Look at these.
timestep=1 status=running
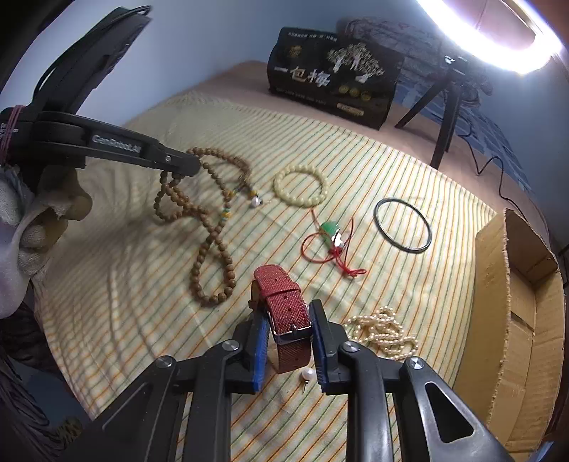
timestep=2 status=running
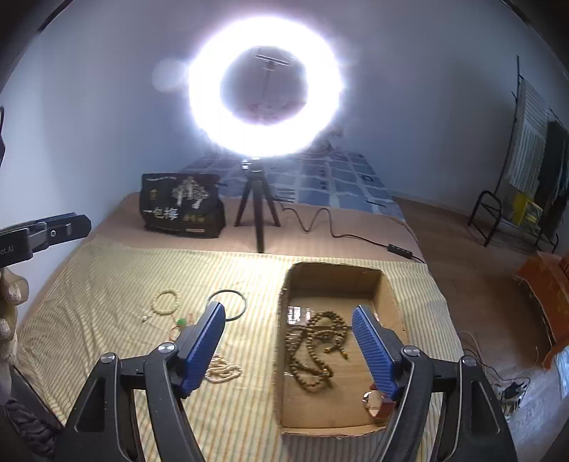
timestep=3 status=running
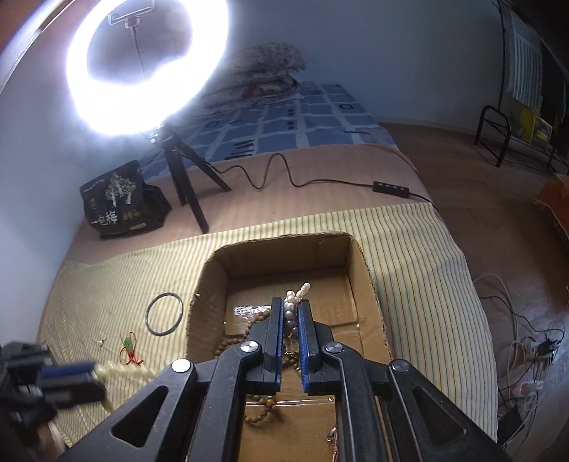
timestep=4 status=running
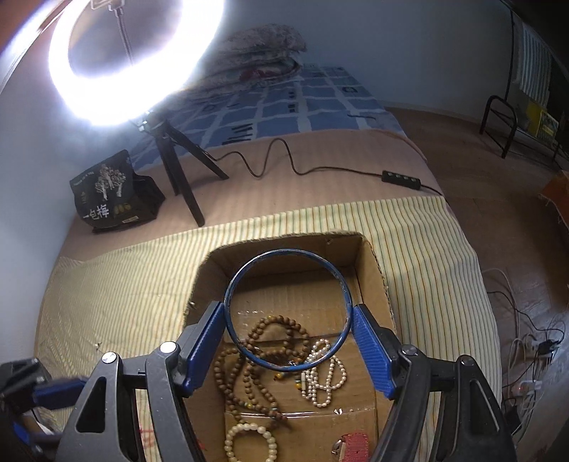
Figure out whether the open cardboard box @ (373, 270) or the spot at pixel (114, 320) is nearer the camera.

The open cardboard box @ (373, 270).

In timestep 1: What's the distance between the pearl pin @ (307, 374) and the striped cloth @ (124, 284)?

Approx. 6.9 inches.

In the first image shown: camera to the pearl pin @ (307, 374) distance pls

Approx. 5.1 inches.

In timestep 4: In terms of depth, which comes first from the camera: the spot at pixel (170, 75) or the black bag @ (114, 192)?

The spot at pixel (170, 75).

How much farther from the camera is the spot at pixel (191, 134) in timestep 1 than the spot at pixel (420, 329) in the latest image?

3.0 inches.

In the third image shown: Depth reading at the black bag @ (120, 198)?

Approx. 14.1 inches.

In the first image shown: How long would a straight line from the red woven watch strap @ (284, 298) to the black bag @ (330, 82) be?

Approx. 14.1 inches.

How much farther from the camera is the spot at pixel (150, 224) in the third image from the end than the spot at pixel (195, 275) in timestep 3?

7.7 inches.

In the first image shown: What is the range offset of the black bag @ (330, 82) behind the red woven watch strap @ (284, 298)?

Approx. 7.0 inches.

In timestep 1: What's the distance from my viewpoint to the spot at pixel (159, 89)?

Approx. 13.6 inches.

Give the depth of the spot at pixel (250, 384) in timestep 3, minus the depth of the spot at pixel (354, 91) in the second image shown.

-45.7 inches.

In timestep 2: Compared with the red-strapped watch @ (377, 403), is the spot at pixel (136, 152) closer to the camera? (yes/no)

No.

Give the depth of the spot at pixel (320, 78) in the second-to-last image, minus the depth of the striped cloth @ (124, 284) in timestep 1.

37.7 inches.

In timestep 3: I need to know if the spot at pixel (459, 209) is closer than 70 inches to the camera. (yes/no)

Yes.

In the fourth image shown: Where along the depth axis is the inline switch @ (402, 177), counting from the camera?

Approx. 12.4 inches.

